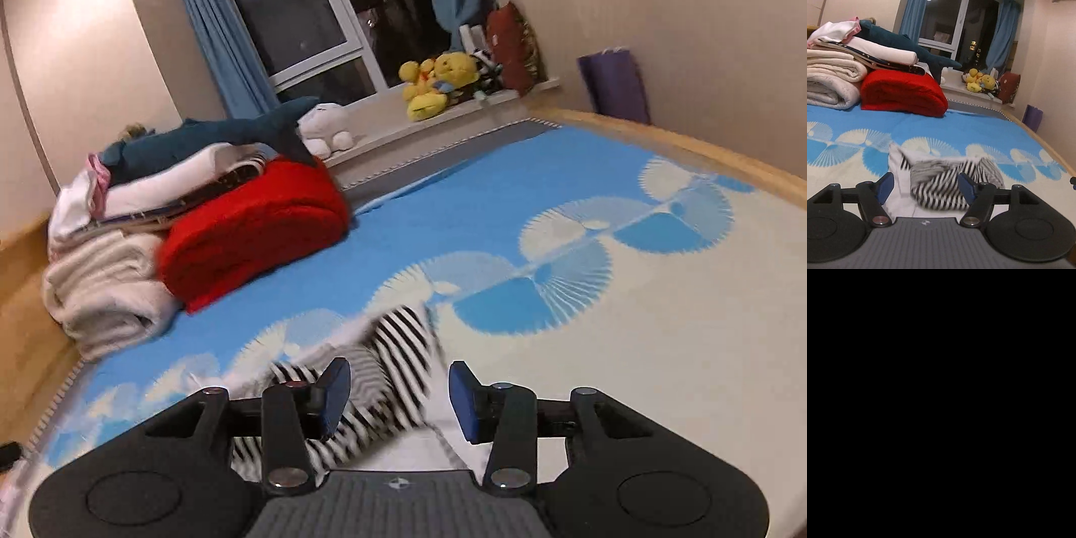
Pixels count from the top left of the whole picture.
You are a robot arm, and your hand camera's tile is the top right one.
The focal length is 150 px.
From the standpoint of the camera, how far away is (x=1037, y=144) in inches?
42.44

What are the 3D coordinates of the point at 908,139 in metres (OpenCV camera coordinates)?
(-0.153, 0.025, 0.718)

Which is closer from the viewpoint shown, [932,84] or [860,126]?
[860,126]

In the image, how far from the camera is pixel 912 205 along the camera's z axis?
389 mm

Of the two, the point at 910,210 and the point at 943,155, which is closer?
the point at 910,210

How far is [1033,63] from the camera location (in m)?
1.46

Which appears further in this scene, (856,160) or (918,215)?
(856,160)

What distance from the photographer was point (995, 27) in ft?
6.24

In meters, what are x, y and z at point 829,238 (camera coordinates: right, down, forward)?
(-0.042, 0.040, 0.036)

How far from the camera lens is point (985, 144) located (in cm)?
87.9

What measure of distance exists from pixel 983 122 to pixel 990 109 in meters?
0.52

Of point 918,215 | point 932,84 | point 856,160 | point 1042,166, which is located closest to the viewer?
point 918,215

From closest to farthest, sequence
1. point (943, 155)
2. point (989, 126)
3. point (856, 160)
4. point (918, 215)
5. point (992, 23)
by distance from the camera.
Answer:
point (918, 215), point (856, 160), point (943, 155), point (989, 126), point (992, 23)

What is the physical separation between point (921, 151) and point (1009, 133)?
80.7 centimetres

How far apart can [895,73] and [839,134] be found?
0.52 metres

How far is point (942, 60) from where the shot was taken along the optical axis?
102.7cm

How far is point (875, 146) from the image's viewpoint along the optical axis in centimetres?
59.5

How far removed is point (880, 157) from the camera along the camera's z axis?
1.789 ft

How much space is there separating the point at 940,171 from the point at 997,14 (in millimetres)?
2658

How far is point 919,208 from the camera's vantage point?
1.269ft

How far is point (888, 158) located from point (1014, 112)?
1624 millimetres

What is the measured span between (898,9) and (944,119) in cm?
114.5

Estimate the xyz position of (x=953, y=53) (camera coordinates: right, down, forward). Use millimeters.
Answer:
(196, -1240, 2122)
